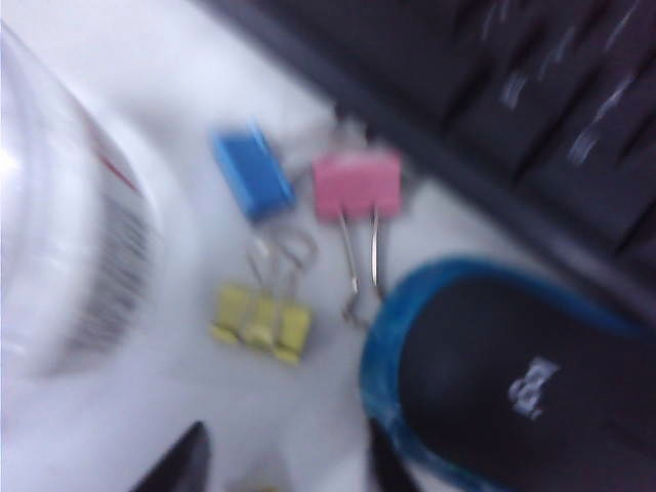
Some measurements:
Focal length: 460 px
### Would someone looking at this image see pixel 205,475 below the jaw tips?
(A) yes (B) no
(A)

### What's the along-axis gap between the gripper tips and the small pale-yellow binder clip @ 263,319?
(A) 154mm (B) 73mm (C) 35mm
(C)

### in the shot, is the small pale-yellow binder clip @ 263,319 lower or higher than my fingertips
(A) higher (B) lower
(A)

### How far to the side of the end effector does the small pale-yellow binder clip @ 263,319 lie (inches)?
0.4in to the left

